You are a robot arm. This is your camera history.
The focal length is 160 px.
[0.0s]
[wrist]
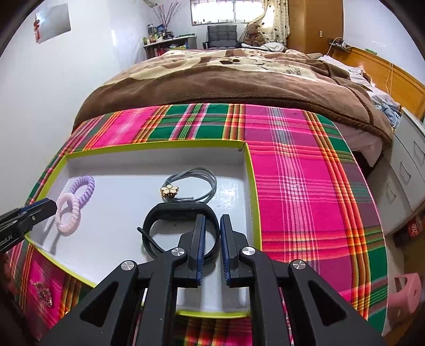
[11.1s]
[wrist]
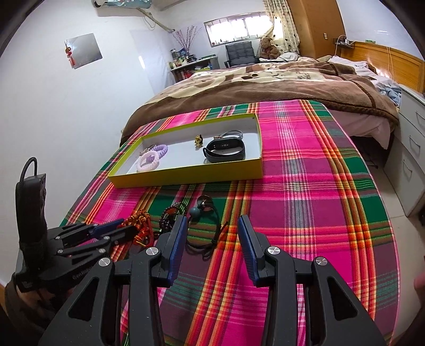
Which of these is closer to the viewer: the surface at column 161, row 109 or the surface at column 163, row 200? the surface at column 163, row 200
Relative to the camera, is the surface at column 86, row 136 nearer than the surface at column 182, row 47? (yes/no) yes
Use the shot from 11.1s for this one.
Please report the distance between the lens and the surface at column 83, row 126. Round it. around 1.11 m
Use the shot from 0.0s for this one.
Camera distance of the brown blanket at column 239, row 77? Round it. around 0.58 m
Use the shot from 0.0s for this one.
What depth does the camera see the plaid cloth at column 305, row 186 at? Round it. around 0.16 m
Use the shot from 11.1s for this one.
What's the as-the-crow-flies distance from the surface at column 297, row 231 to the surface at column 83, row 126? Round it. around 1.68 m
